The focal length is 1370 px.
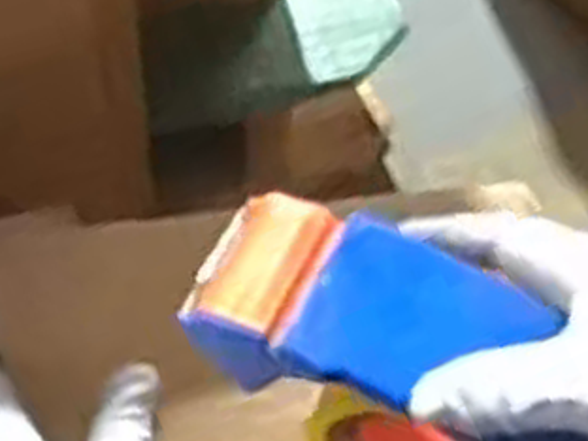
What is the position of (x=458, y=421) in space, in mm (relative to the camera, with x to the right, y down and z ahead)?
(49, 60, 433)

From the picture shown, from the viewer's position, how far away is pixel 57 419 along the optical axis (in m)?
0.557

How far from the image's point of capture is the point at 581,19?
3.500 ft

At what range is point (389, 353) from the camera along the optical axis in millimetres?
451

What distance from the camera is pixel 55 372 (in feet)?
1.849

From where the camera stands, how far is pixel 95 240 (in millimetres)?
588

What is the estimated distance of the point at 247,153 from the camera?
2.988 ft

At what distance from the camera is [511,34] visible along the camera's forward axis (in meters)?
1.069

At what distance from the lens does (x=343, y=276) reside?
18.39 inches

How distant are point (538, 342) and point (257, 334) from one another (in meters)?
0.087

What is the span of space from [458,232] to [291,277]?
0.202 feet

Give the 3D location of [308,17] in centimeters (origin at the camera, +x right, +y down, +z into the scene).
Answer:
(0.9, -13.1, 89.8)

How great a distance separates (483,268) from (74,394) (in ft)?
0.598

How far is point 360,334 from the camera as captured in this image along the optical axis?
45.5 centimetres

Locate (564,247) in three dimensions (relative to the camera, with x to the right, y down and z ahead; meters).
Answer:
(0.088, 0.009, 0.475)

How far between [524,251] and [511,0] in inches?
24.74

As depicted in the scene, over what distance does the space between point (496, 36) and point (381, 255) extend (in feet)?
2.059
